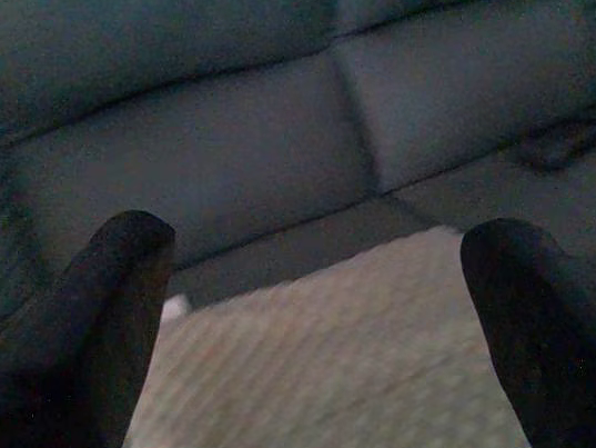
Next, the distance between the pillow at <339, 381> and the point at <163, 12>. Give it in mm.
508 millimetres
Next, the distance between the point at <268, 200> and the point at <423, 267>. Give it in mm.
281 millimetres
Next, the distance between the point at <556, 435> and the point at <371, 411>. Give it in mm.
321 millimetres
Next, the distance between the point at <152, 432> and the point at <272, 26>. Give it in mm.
558 millimetres
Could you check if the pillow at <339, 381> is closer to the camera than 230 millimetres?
no
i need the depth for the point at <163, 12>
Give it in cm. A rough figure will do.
59 centimetres
